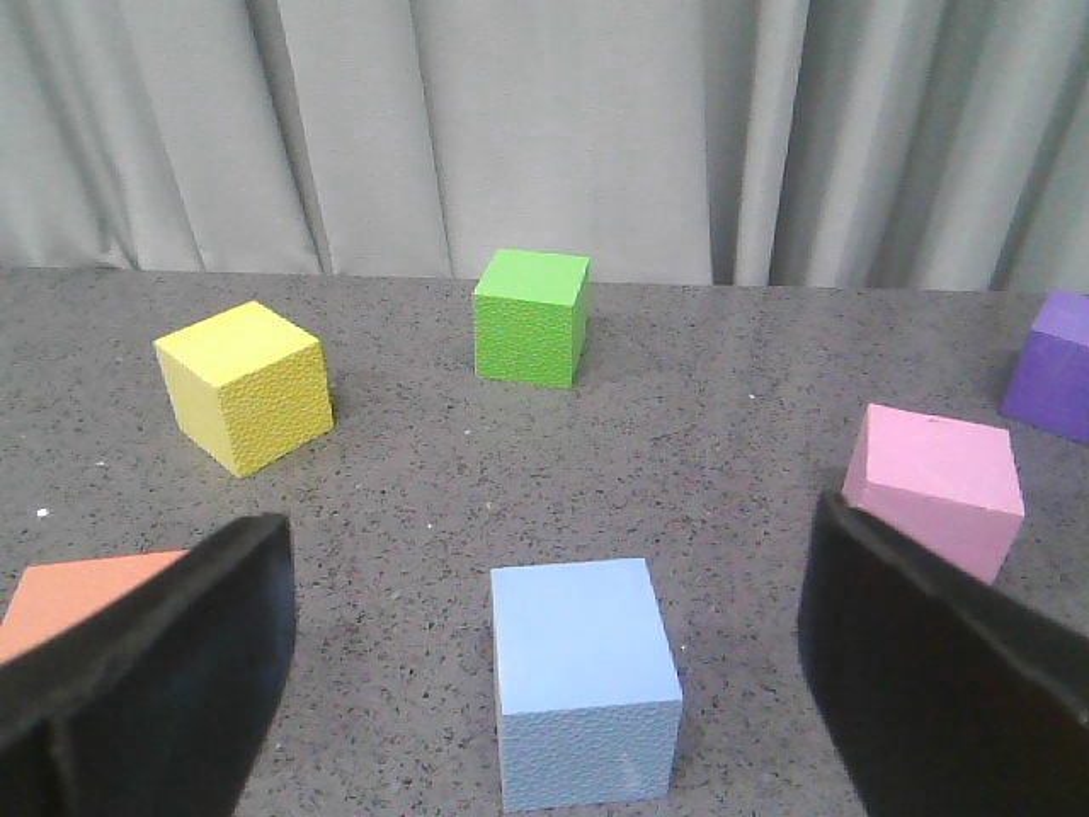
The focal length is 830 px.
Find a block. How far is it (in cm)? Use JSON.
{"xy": [587, 688], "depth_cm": 27.6}
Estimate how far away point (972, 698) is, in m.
0.07
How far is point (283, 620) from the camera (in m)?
0.10
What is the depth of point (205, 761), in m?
0.08
